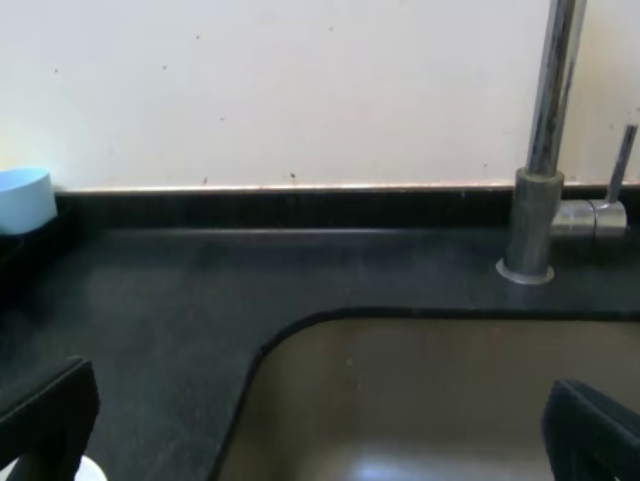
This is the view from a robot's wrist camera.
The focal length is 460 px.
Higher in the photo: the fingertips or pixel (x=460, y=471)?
In the photo, the fingertips appear higher than pixel (x=460, y=471).

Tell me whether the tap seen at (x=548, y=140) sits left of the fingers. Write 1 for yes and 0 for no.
0

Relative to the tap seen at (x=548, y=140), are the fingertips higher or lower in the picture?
The fingertips are lower in the picture.

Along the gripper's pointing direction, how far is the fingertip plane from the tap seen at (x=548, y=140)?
About 28.2 cm, forward only.

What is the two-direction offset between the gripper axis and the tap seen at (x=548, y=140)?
It's 17.2 cm right and 3.2 cm down in the gripper's frame.

